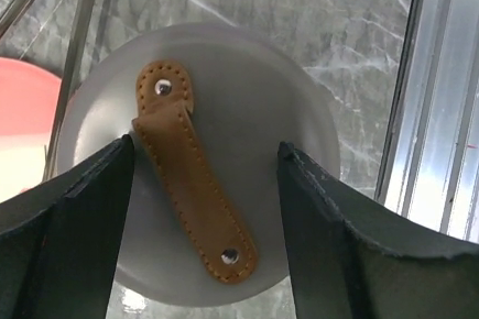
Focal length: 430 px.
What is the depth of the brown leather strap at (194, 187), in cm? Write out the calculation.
Actual span ≈ 8.1 cm
Edge pixels: (147, 65), (231, 283)
Apparent span = sqrt((231 - 147)^2 + (283 - 65)^2) = 234 px
Distance from the camera = focal length * actual span / apparent span = 430 * 8.1 / 234 = 14.9 cm
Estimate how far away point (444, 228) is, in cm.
30.6
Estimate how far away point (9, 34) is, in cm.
32.4
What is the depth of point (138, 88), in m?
0.149
